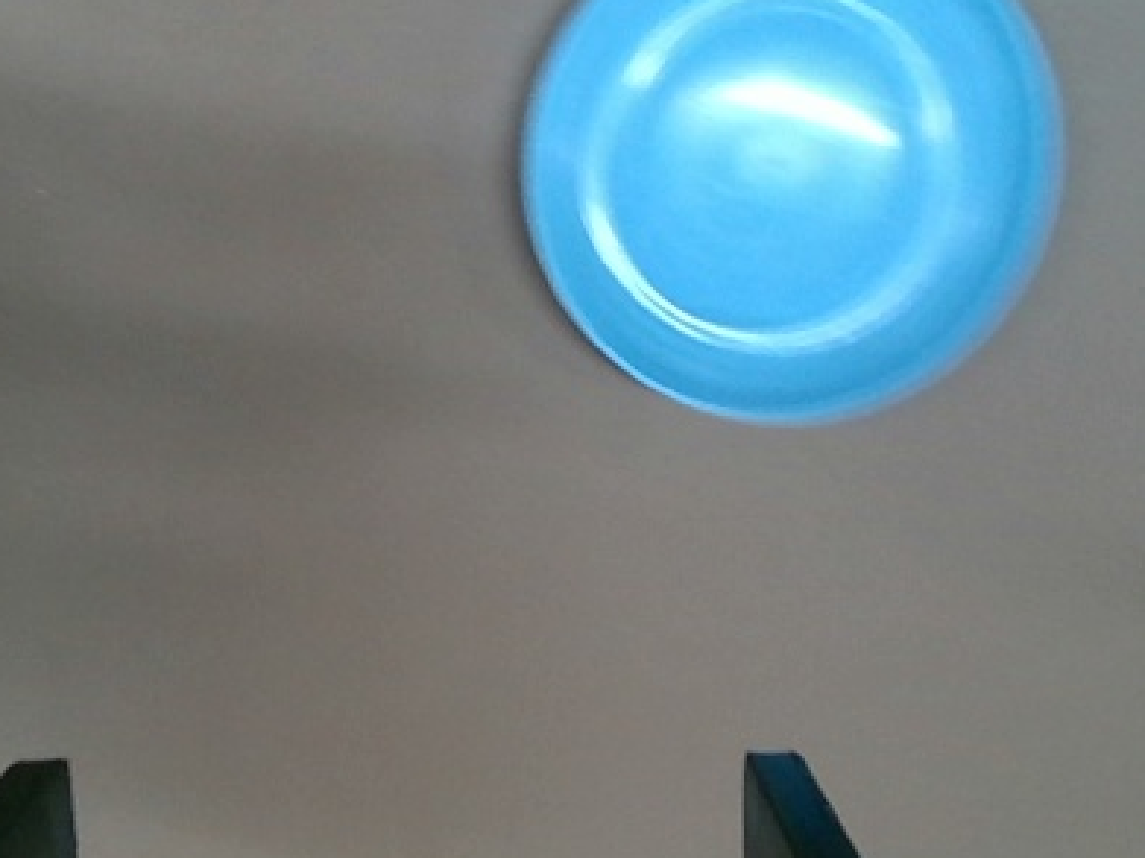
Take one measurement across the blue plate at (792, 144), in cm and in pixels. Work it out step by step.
Actual size ≈ 20.0 cm
Edges: (525, 158), (1058, 158)
Size in the image = 1058 - 525 = 533 px
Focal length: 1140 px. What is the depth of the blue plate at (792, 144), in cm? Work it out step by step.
Depth = focal length · actual size / size in the image = 1140 · 20.0 / 533 = 42.8 cm
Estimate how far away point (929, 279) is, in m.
0.45
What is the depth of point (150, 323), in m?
0.48
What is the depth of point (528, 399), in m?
0.48
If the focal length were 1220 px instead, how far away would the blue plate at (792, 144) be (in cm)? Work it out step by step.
Depth = focal length · actual size / size in the image = 1220 · 20.0 / 533 = 45.8 cm
